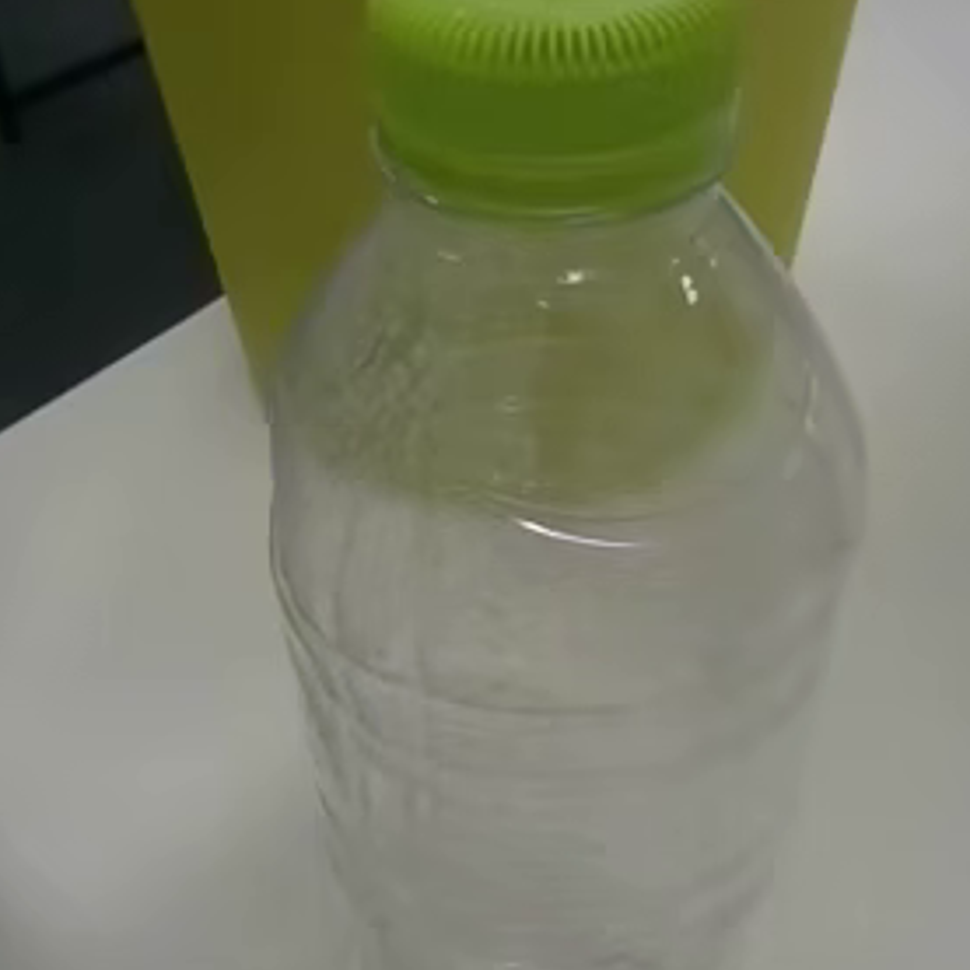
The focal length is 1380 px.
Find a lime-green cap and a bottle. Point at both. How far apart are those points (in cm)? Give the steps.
Lime-green cap: pixel (548, 57), depth ~ 10.3 cm
Bottle: pixel (565, 516), depth ~ 12.2 cm
Difference in the image plane ~ 3.3 cm
Depth difference = 12.2 - 10.3 = 1.9 cm
Straight-line distance = sqrt(difference in the image plane**2 + depth difference**2) = sqrt(3.3**2 + 1.9**2) = 3.8 cm
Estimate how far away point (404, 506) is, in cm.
12.4
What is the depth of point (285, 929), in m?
0.279
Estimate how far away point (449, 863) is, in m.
0.152
